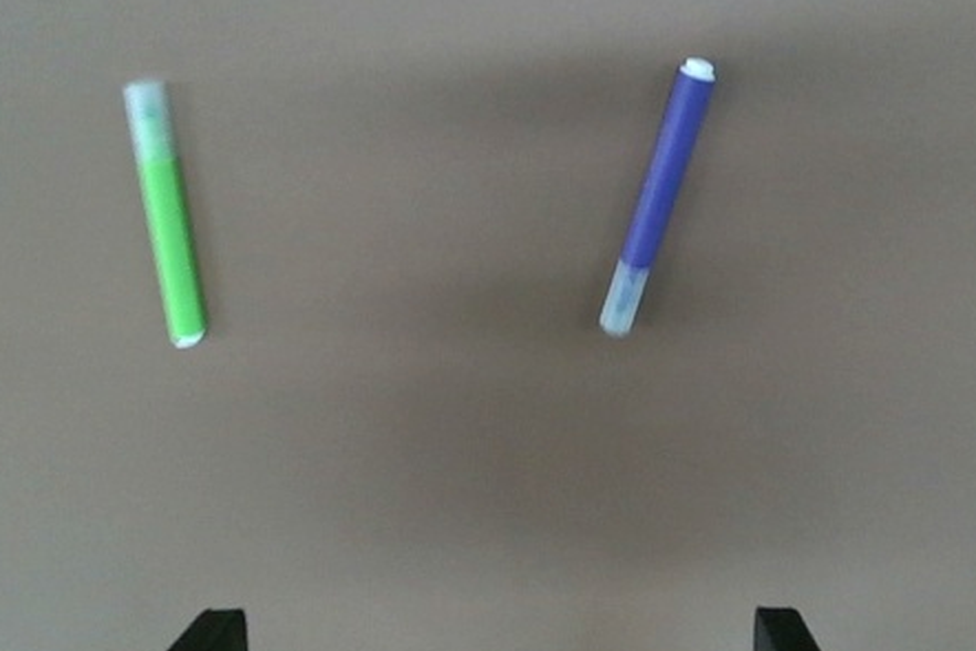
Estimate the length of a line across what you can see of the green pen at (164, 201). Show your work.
True size ≈ 13.3 cm
Edges: (143, 80), (190, 345)
Apparent size = √((190 - 143)² + (345 - 80)²) = 269 px
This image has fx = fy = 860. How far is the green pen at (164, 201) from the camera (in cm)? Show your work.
Depth = focal length × true size / apparent size = 860 × 13.3 / 269 = 42.5 cm
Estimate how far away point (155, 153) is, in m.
0.395
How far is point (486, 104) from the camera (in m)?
0.378
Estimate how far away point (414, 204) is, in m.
0.400
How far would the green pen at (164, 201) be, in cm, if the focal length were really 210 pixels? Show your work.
Depth = focal length × true size / apparent size = 210 × 13.3 / 269 = 10.4 cm
